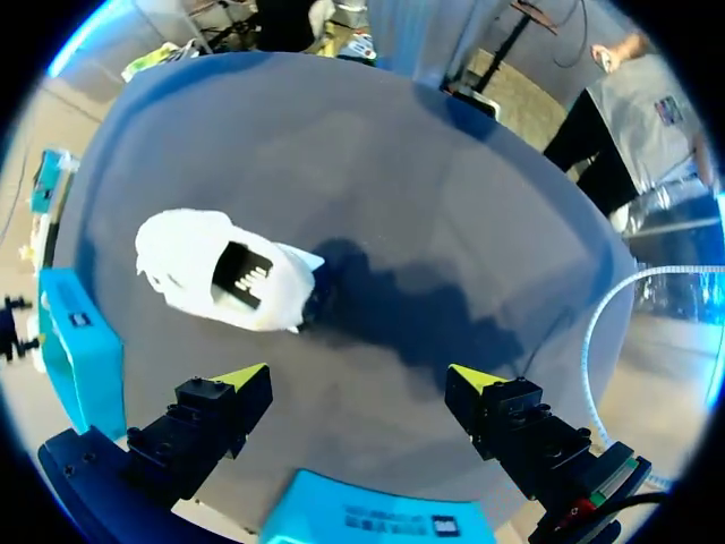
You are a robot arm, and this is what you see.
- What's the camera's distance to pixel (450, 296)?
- 28.5 centimetres
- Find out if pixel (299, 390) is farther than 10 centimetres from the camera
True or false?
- True
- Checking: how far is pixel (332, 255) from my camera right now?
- 28.4 centimetres
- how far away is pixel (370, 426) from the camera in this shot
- 28.1 centimetres
